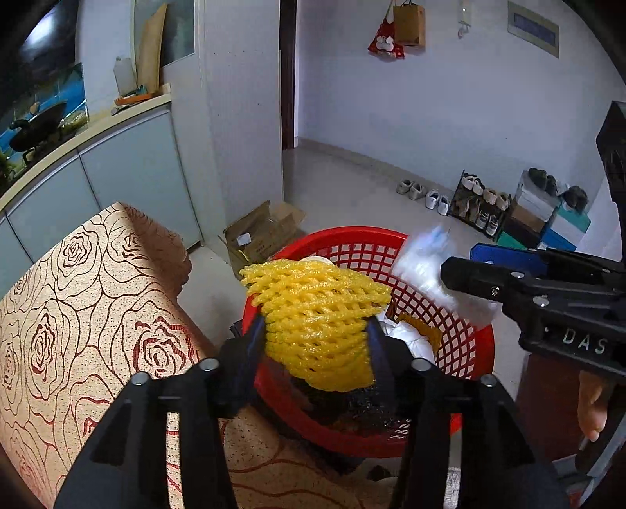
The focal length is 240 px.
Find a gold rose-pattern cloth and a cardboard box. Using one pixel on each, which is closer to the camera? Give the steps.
Gold rose-pattern cloth: pixel (107, 296), depth ≈ 16.0 cm
Cardboard box: pixel (270, 225), depth ≈ 94.6 cm
Depths: 16.0 < 94.6
Closer: gold rose-pattern cloth
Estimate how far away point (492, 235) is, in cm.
128.8
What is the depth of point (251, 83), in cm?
61.6
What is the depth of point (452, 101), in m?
1.143
